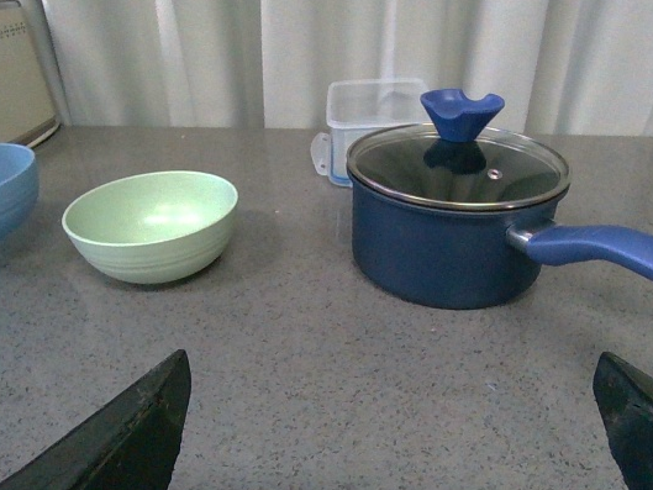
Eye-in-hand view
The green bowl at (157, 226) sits 39 cm from the gripper's fingertips.
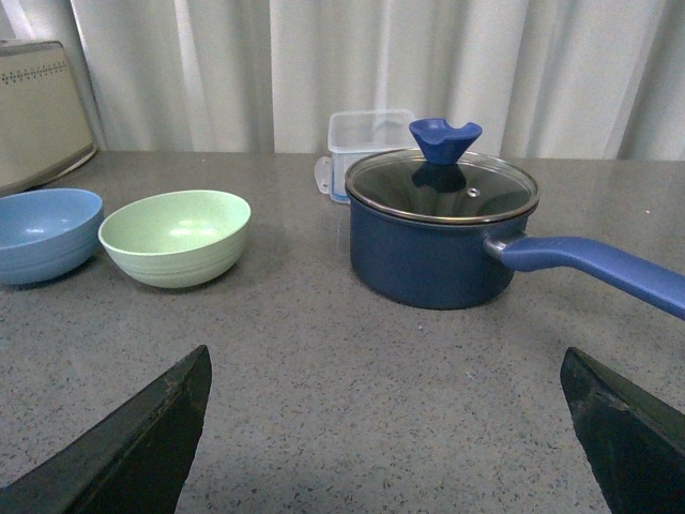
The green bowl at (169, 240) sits 39 cm from the gripper's fingertips.
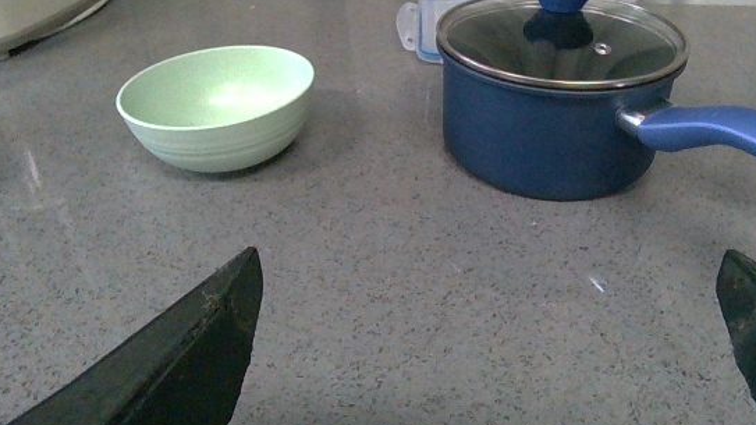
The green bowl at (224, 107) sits 39 cm from the gripper's fingertips.
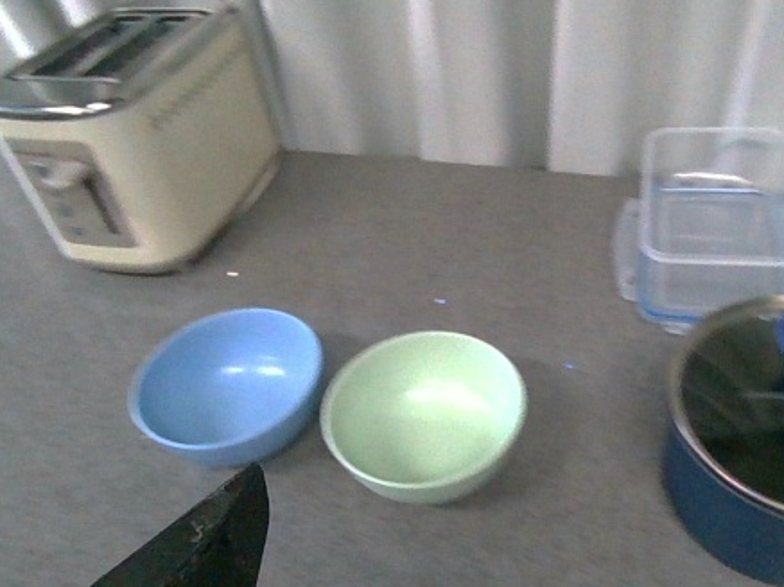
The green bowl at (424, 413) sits 42 cm from the gripper's fingertips.
